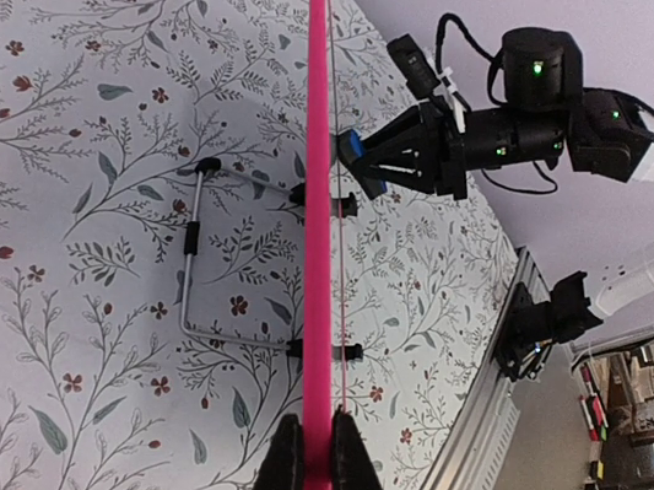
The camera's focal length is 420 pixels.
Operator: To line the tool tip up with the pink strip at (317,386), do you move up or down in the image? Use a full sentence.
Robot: For the fingers to point right at the pink strip at (317,386), the wrist-cam view says move up.
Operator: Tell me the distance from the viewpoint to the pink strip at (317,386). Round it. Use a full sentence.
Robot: From where the picture was taken, the pink strip at (317,386) is about 3 in away.
